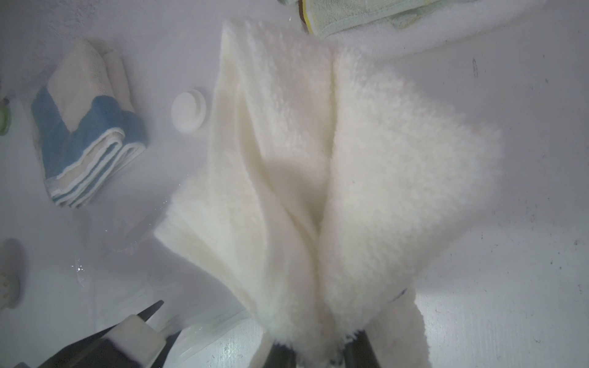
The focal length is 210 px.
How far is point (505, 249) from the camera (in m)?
0.162
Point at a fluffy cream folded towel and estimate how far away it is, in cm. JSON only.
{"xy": [318, 159], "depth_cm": 7.7}
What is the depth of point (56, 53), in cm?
39.0
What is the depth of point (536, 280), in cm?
15.5
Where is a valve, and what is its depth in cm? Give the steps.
Location: (189, 109)
Endpoints: (189, 90), (189, 134)
Apparent size = 134 - 90 = 44 px
Actual size: about 5.3 cm
Depth = focal length * actual size / apparent size = 210 * 5.3 / 44 = 25.3 cm
